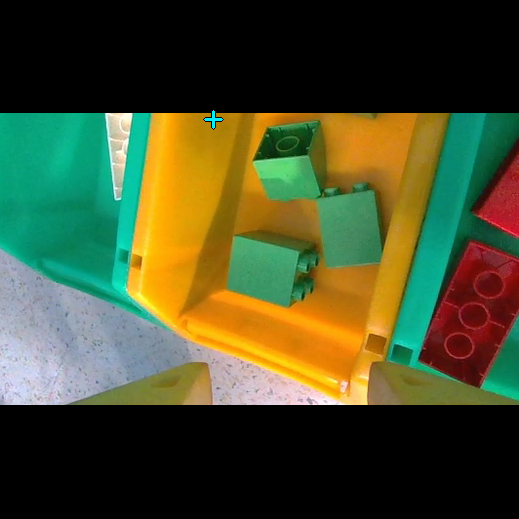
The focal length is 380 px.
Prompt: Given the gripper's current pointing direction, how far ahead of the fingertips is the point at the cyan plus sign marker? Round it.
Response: 13 centimeters

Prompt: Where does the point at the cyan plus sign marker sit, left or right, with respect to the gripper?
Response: Left

